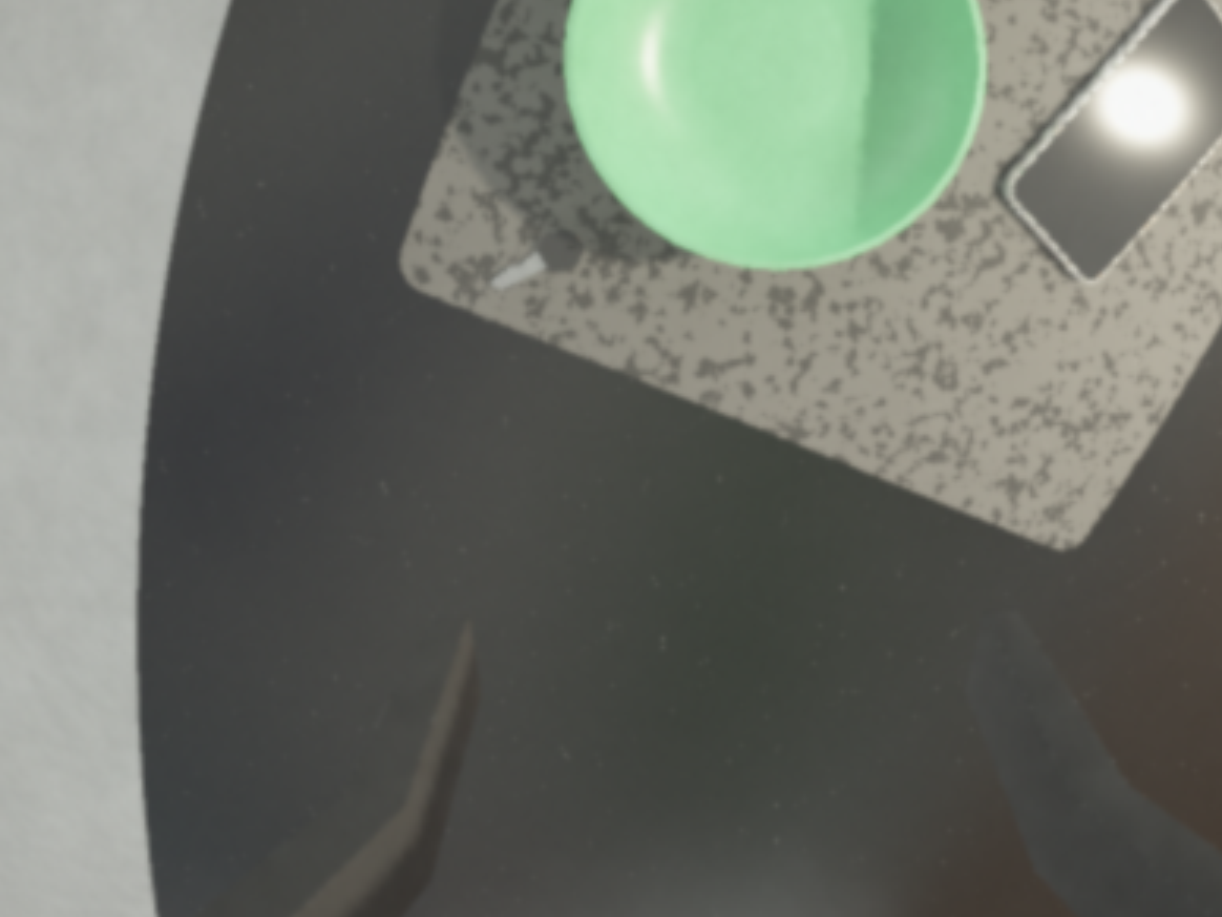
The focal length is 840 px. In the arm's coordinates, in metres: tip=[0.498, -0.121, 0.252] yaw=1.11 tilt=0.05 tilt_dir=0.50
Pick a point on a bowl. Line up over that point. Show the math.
Bowl: at (776, 61)
Going straight down, the gripper lands at: (667, 208)
Gap right in the image ≈ 0.048 m
Gap up in the image ≈ 0.063 m
Image right, in the arm's axes = (cos(yaw), sin(yaw)) = (cos(1.11), sin(1.11)) = (0.445, 0.896)
Image up, in the arm's axes = (-sin(yaw), cos(yaw)) = (-0.896, 0.445)
Move = gap right × image right + gap up × image up = 0.048 × (0.445, 0.896) + 0.063 × (-0.896, 0.445) = (-0.035, 0.071) m
Target = tip + move = (0.498, -0.121) + (-0.035, 0.071) = (0.463, -0.050) m
Distance to move = √((-0.035)² + 0.071²) = 0.079 m
Lined up before the move (within 0.02 m)? 0.079 ≥ 0.02, so no
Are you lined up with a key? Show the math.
Key: at (546, 256)
Going straight down, the gripper lands at: (667, 208)
Gap right in the image ≈ -0.056 m
Gap up in the image ≈ -0.028 m
Image right, in the arm's axes = (cos(yaw), sin(yaw)) = (cos(1.11), sin(1.11)) = (0.445, 0.896)
Image up, in the arm's axes = (-sin(yaw), cos(yaw)) = (-0.896, 0.445)
Move = gap right × image right + gap up × image up = -0.056 × (0.445, 0.896) + (-0.028) × (-0.896, 0.445) = (0.000, -0.063) m
Target = tip + move = (0.498, -0.121) + (0.000, -0.063) = (0.498, -0.184) m
Distance to move = √(0.000² + (-0.063)²) = 0.063 m
Lined up (within 0.02 m)? 0.063 ≥ 0.02, so no
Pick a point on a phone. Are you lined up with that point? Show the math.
Phone: at (1135, 133)
Going straight down, the gripper lands at: (667, 208)
Gap right in the image ≈ 0.233 m
Gap up in the image ≈ 0.044 m
Image right, in the arm's axes = (cos(yaw), sin(yaw)) = (cos(1.11), sin(1.11)) = (0.445, 0.896)
Image up, in the arm's axes = (-sin(yaw), cos(yaw)) = (-0.896, 0.445)
Move = gap right × image right + gap up × image up = 0.233 × (0.445, 0.896) + 0.044 × (-0.896, 0.445) = (0.064, 0.228) m
Target = tip + move = (0.498, -0.121) + (0.064, 0.228) = (0.562, 0.107) m
Distance to move = √(0.064² + 0.228²) = 0.237 m
Lined up (within 0.02 m)? 0.237 ≥ 0.02, so no
